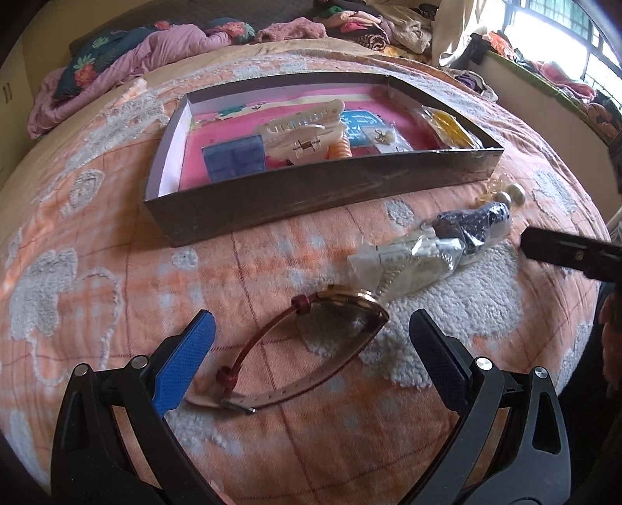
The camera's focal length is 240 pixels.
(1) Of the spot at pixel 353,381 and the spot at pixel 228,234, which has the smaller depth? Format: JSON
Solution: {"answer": "spot at pixel 353,381"}
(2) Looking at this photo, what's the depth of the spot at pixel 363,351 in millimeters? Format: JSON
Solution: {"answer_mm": 108}
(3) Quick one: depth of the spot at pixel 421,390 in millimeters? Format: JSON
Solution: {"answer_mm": 95}
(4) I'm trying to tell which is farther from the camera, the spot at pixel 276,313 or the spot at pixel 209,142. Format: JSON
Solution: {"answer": "spot at pixel 209,142"}
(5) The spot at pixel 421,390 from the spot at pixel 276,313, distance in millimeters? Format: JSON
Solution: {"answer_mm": 85}
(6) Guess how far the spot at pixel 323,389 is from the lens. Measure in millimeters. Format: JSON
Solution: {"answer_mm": 98}
